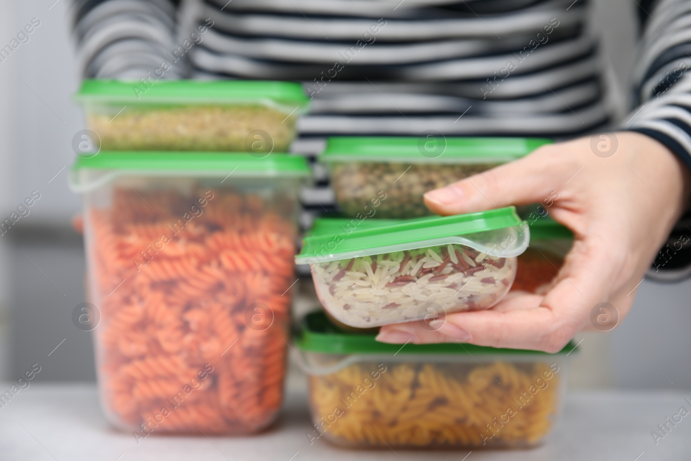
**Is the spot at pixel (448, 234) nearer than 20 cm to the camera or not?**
No

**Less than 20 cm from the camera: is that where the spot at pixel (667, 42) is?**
No

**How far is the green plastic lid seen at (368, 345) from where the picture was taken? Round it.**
It's about 45 cm away.

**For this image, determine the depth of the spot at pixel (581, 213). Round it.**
Around 44 cm.

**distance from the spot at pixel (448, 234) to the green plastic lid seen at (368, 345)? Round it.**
About 10 cm, straight-line.

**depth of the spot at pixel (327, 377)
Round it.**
Somewhere near 46 cm.

